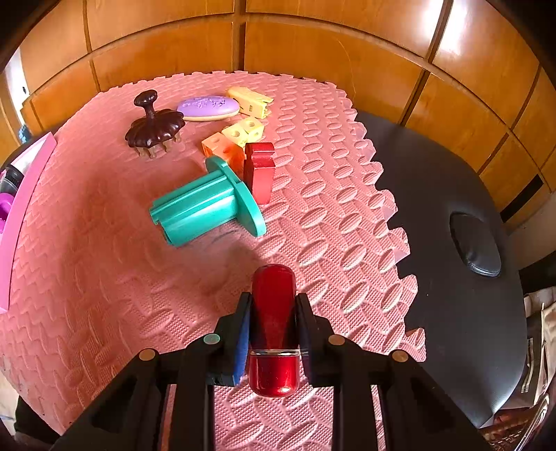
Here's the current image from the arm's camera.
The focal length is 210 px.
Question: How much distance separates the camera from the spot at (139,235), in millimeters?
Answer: About 141 millimeters.

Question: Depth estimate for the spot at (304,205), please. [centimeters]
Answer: About 17.0 centimeters.

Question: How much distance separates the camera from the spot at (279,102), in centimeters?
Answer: About 25.8 centimeters.

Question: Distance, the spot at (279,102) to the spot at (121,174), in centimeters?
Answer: About 22.8 centimeters.

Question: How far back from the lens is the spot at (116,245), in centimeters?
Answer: About 13.4 centimeters.

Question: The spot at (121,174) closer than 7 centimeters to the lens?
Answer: No.

